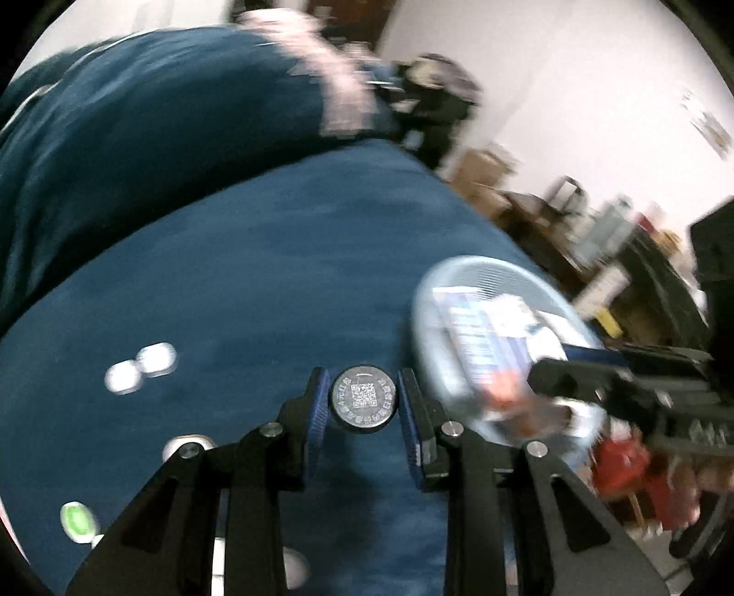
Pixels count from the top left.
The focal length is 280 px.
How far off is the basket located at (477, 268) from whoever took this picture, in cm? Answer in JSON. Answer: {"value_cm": 32.8}
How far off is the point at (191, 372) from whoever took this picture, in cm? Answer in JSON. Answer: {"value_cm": 22.6}
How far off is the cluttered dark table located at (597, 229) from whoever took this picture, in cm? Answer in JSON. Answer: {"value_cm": 79.5}
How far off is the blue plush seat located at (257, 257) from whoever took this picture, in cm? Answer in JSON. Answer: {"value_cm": 33.8}
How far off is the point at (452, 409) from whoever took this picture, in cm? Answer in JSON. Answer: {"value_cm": 19.7}
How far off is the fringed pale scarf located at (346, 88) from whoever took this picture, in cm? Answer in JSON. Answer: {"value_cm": 47.4}
